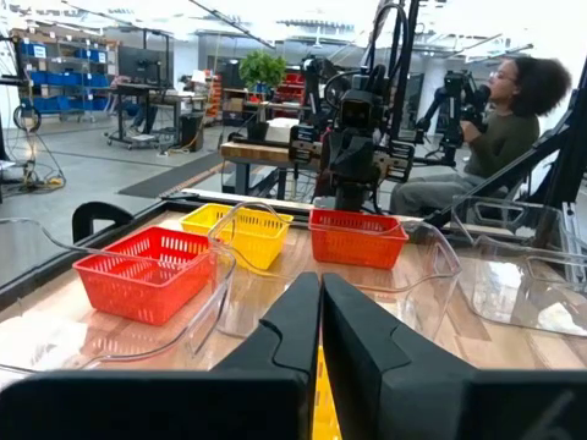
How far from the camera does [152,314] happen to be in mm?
431

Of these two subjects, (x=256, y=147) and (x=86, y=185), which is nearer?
(x=256, y=147)

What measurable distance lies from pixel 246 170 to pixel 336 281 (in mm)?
1900

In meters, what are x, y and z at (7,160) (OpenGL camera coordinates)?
(-2.976, 0.619, -4.059)

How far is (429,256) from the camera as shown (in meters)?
0.709

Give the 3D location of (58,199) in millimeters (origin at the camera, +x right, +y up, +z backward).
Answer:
(-2132, 183, -3541)

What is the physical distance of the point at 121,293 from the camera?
0.433m

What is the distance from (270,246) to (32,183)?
162.23 inches

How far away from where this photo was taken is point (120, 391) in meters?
0.034

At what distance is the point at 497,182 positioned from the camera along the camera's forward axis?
725mm

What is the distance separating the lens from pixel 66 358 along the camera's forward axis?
368 millimetres

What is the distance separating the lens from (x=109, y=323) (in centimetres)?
43.0

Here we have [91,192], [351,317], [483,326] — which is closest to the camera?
[351,317]

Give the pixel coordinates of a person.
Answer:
(506, 116)

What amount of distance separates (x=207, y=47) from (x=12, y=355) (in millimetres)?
5526

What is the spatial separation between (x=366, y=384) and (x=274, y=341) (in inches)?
0.69

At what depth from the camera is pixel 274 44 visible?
16.078 ft

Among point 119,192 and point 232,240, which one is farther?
point 119,192
